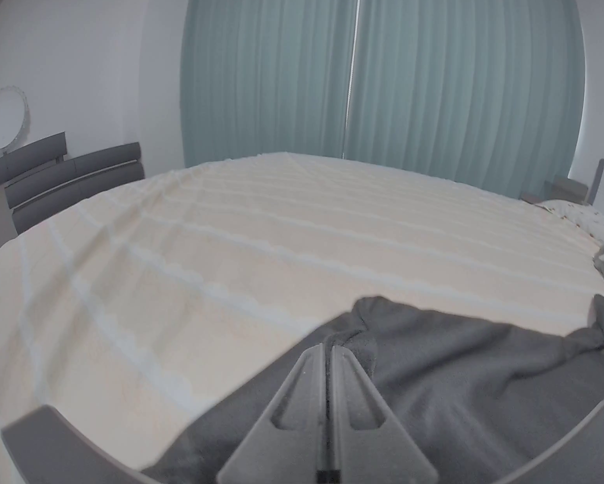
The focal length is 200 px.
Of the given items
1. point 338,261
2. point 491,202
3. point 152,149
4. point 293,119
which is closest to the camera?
point 338,261

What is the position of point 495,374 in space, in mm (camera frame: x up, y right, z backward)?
(-81, 114, -74)

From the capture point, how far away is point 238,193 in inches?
15.27

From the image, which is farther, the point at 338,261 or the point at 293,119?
the point at 293,119

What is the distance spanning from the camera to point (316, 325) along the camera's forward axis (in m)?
0.13

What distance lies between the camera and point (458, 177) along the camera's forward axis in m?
1.07

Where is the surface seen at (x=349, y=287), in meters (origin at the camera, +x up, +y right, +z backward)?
(-0.039, 0.040, -0.167)

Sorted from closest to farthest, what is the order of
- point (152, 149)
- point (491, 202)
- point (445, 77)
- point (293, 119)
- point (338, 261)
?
1. point (338, 261)
2. point (491, 202)
3. point (445, 77)
4. point (293, 119)
5. point (152, 149)

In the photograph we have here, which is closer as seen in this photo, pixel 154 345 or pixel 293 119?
pixel 154 345

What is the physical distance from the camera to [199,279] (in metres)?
0.17

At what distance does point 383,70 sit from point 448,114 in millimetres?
490

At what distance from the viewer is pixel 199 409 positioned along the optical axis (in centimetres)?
8.0

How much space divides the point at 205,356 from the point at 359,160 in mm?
1428

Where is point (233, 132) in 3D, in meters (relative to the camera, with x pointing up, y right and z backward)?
(0.926, -0.599, -1.585)

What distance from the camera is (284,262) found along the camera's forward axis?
196 mm

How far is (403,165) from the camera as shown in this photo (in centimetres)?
120.0

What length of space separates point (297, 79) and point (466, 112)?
45.02 inches

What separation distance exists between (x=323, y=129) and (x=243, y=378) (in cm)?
149.3

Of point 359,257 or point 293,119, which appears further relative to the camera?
point 293,119

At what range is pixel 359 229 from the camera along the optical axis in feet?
0.88

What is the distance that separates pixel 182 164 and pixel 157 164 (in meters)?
0.29

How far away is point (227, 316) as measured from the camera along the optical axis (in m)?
0.14

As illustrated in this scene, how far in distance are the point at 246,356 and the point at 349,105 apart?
1.47m
